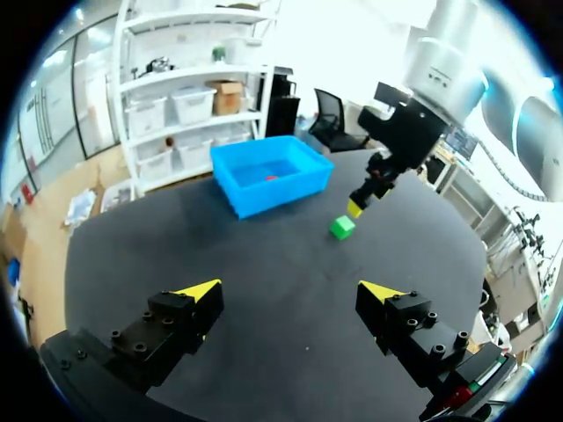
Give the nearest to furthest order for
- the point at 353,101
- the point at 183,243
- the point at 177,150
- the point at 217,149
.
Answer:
1. the point at 183,243
2. the point at 217,149
3. the point at 177,150
4. the point at 353,101

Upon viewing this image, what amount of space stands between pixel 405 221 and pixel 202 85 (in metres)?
1.71

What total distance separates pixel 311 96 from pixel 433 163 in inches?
69.79

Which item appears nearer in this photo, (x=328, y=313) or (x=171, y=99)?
(x=328, y=313)

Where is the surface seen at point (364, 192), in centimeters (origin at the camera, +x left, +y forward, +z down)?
(-10.2, 23.6, -3.0)

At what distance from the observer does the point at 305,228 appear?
346mm

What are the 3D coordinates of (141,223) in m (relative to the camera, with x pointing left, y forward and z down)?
(0.285, 0.273, 0.016)

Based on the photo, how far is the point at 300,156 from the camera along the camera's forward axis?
0.46 metres

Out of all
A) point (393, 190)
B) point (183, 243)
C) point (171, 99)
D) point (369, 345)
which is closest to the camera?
point (369, 345)

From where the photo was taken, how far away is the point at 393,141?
186 millimetres

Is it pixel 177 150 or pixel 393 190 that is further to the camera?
pixel 177 150

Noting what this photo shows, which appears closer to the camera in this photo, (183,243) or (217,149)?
(183,243)

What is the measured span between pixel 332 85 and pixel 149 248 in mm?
2650

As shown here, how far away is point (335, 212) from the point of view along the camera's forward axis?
1.294 ft

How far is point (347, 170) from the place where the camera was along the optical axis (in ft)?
1.79

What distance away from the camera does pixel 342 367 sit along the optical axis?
18.0 cm

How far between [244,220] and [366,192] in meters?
0.21

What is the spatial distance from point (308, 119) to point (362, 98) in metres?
1.35

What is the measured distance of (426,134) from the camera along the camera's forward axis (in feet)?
0.50

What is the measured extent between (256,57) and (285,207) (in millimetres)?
1326

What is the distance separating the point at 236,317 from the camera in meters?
0.21

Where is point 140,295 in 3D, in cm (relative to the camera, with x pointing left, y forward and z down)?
(22.1, 18.8, 11.9)

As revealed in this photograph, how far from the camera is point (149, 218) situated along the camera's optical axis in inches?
11.30
